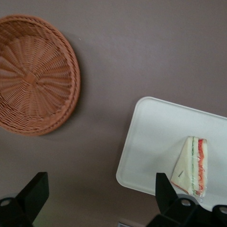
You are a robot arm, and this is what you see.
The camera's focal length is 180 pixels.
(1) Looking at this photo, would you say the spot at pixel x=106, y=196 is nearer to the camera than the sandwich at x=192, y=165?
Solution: No
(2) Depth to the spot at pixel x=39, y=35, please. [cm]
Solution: Roughly 46.6 centimeters.
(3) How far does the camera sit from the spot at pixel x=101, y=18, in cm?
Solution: The camera is 45.7 centimeters from the spot at pixel x=101, y=18.
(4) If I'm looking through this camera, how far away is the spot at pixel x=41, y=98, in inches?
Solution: Looks like 19.7 inches.
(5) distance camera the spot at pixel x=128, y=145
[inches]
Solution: It's about 19.8 inches away.
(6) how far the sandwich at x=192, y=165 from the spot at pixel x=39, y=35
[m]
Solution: I'd say 0.493 meters.
